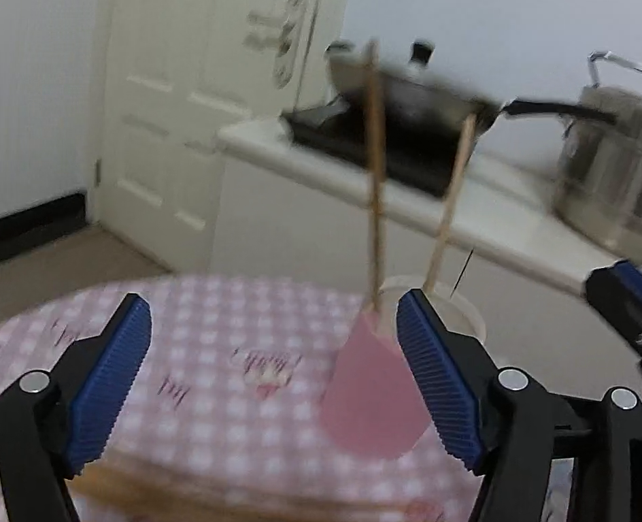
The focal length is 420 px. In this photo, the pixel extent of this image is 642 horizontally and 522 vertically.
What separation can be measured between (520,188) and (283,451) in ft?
2.16

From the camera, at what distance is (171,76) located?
1167 millimetres

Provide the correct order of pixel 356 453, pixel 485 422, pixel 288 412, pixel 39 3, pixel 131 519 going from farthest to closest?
pixel 39 3, pixel 288 412, pixel 356 453, pixel 131 519, pixel 485 422

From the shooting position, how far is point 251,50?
101.8 cm

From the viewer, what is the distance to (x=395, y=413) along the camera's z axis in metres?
0.24

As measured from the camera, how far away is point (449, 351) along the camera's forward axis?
9.0cm

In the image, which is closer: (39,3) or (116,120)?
(39,3)

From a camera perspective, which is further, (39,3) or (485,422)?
(39,3)

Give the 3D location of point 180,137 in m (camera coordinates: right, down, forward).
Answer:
(-0.446, -0.388, 1.247)

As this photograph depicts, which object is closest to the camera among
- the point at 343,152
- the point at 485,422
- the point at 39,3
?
the point at 485,422

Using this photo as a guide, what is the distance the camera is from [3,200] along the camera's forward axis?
1.22 m

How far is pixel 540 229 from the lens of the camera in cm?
56.4

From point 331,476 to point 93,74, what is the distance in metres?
1.56

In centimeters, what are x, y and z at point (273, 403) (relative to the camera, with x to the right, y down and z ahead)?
(-3.2, 10.7, 29.9)

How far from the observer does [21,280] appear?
120.6 centimetres

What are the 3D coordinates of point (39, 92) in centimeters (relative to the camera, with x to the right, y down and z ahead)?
(-98.6, -56.0, 115.2)

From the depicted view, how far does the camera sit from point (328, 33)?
91.2 cm

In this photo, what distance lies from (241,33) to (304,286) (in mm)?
880

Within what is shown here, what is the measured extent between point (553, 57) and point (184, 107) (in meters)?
1.05

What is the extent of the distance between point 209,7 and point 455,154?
86.0 centimetres

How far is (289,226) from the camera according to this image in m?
0.59

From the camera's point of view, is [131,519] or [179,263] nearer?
[131,519]

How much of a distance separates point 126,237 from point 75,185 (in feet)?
1.03
